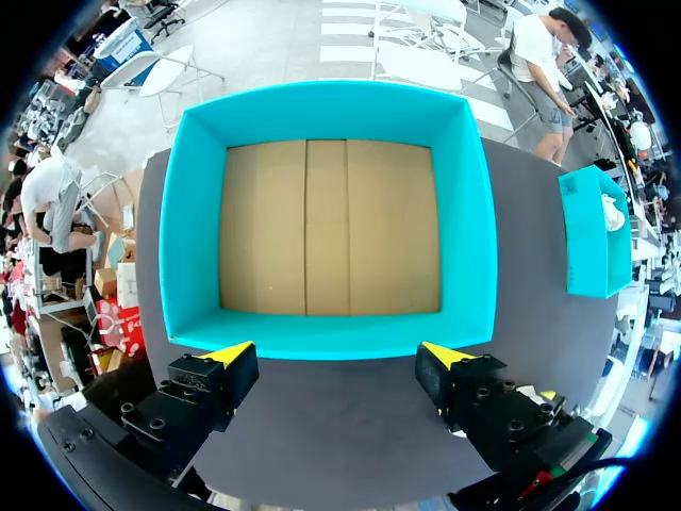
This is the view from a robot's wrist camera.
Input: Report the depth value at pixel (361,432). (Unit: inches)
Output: 13.3
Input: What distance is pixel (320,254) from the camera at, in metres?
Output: 0.332
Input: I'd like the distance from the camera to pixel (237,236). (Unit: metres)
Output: 0.332
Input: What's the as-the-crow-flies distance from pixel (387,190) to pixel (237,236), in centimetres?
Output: 24.7
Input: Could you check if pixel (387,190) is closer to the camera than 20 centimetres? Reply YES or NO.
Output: NO
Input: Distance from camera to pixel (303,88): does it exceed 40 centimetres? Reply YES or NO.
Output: NO
